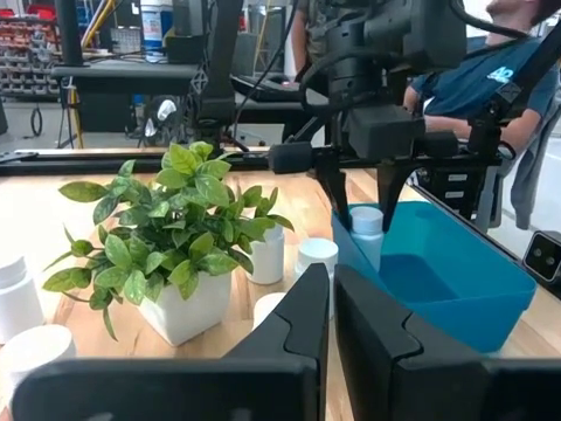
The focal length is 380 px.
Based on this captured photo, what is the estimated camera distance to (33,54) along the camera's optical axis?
3.847 m

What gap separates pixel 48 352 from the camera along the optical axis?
208 mm

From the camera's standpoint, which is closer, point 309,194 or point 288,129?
point 309,194

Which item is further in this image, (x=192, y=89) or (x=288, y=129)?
(x=288, y=129)

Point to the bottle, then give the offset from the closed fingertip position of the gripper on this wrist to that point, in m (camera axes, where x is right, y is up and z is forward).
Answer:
[367,222], offset (0.077, 0.007, 0.286)

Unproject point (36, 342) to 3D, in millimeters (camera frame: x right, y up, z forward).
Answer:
(-136, -73, 214)

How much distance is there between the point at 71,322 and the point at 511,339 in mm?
415

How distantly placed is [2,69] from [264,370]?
4.857 metres

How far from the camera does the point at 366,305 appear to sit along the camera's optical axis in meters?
0.077

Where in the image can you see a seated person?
(493, 81)

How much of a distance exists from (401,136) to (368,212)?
117 millimetres

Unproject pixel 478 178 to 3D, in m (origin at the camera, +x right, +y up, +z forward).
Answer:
(0.480, 0.078, 0.893)

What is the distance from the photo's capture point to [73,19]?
100.3cm

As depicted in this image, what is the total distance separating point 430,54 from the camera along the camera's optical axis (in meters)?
0.278

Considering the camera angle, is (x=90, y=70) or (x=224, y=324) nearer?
(x=224, y=324)

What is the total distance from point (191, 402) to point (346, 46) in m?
0.344

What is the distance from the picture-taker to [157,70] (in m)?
1.068

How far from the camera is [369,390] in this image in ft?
0.225

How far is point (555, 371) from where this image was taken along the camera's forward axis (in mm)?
33
